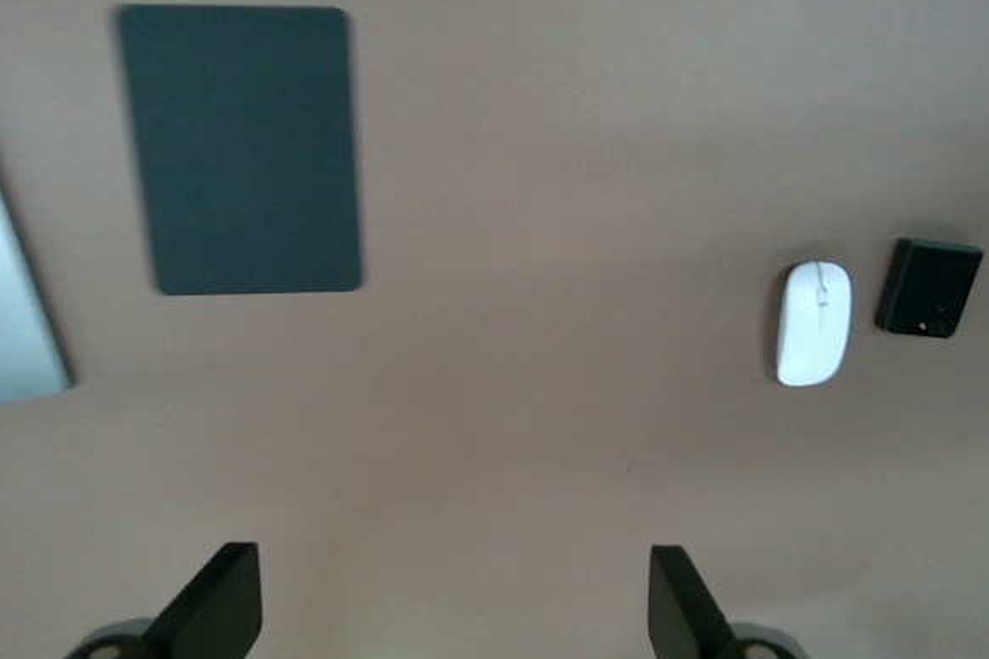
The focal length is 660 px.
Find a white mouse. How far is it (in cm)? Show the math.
Position in the image: (815, 321)
Opposite edges: (808, 385), (821, 263)
Size in pixels = √((821 - 808)² + (385 - 263)²) = 123 px
Actual size ≈ 11.2 cm
Depth = focal length · actual size / size in pixels = 660 · 11.2 / 123 = 60.1 cm
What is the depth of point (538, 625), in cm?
65.7
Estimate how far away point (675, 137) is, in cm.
52.5
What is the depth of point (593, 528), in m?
0.629
